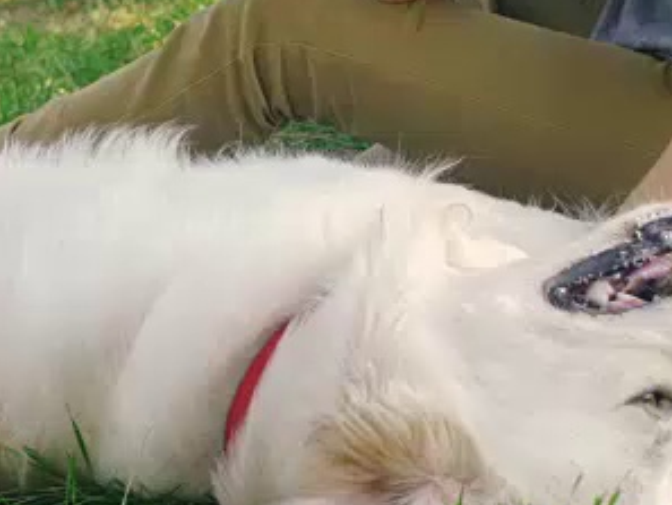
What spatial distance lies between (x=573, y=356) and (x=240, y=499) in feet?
1.61

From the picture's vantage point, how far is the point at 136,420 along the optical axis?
2.09 m

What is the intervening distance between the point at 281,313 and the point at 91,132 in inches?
30.8

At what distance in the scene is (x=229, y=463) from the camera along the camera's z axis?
1980 mm

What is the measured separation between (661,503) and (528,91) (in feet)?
3.66

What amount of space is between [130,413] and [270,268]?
29 centimetres

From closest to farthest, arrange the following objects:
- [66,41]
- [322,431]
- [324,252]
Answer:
[322,431] < [324,252] < [66,41]

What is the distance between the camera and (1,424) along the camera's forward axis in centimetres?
222

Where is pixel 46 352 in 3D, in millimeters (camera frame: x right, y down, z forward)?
(-418, 144, 2119)

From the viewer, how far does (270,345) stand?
2.01 meters

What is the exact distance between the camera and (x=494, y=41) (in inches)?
114

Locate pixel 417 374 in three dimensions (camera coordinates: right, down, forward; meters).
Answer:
(0.10, 0.15, 1.83)

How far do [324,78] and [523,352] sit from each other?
1194 millimetres

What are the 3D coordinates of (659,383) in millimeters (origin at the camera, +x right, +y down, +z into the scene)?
(439, 178, 1958)

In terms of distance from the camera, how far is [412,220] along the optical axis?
214 cm

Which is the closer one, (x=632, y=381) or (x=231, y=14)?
(x=632, y=381)

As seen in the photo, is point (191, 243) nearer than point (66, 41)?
Yes

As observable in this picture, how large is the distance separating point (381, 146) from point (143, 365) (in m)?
1.11

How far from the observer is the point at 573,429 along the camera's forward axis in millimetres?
1870

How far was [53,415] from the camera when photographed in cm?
218

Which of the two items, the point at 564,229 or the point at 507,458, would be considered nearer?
the point at 507,458

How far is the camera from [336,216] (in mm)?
2216

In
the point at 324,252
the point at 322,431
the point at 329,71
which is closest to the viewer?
the point at 322,431
